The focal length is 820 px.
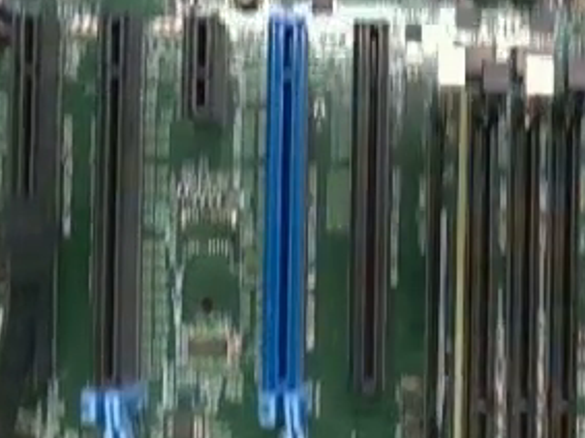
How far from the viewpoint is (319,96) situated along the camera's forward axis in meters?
0.205

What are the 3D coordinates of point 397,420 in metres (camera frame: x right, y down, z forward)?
(0.026, 0.050, 0.201)

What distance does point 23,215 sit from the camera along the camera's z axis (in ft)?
0.614

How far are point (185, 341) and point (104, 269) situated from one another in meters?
0.026

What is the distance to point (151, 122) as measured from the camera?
0.209m

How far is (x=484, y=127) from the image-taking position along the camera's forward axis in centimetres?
19.8

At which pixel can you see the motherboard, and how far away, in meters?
[222, 246], 0.206 meters

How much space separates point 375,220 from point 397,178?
0.48 inches

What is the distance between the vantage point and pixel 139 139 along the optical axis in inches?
8.18

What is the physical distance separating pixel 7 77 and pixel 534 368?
14.9 centimetres

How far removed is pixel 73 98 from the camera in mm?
211

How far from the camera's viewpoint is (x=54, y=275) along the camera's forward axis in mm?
210

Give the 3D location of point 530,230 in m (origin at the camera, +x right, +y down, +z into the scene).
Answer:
(0.059, 0.003, 0.197)

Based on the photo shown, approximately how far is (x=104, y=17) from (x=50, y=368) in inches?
3.41

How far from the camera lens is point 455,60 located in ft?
0.613
